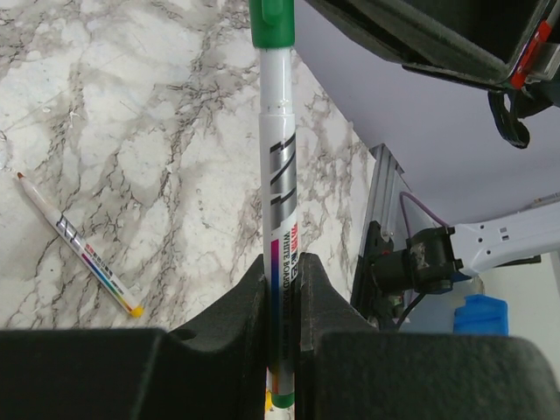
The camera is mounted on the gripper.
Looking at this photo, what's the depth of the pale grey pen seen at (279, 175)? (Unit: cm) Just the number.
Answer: 9.9
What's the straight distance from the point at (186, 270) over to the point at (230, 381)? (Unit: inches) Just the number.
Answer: 12.1
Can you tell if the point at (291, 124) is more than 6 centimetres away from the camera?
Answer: yes
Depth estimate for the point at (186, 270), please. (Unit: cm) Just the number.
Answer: 35.6
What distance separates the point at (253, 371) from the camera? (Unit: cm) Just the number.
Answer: 8.6
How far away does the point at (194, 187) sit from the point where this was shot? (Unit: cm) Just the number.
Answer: 39.3
